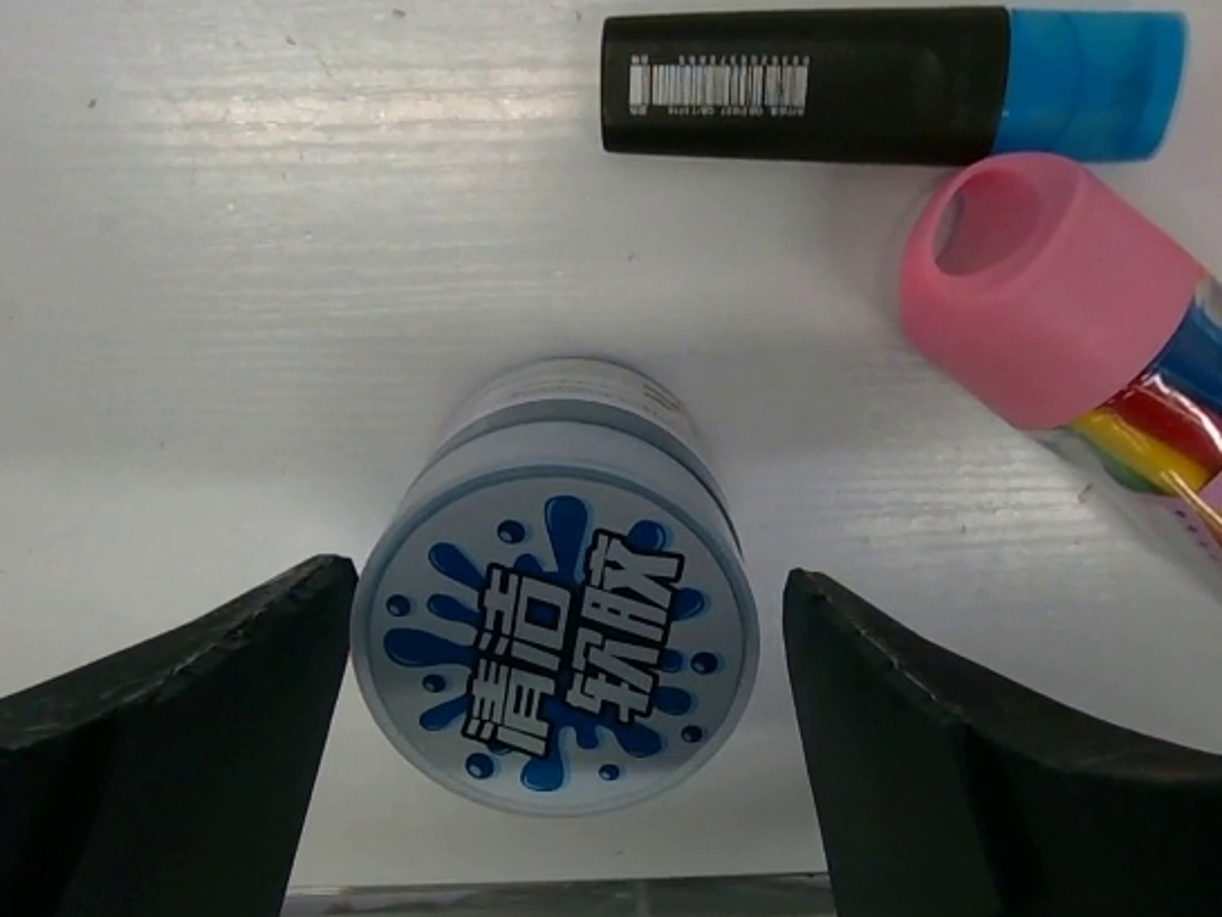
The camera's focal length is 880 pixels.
| the blue-capped marker seen at column 924, row 84 length estimate (centimeters) | 10.4 |
| the blue-capped marker seen at column 924, row 84 width (centimeters) | 2.6 |
